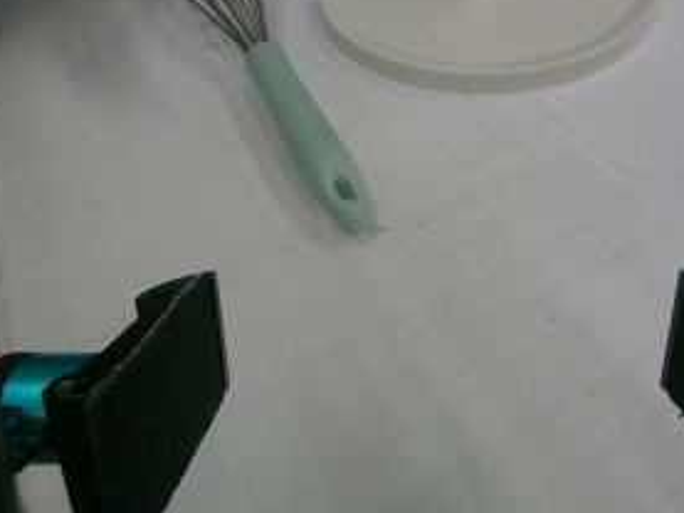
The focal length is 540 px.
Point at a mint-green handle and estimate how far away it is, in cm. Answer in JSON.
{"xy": [332, 173], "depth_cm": 23.6}
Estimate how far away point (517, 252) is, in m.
0.23
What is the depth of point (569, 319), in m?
0.21
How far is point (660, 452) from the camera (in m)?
0.17
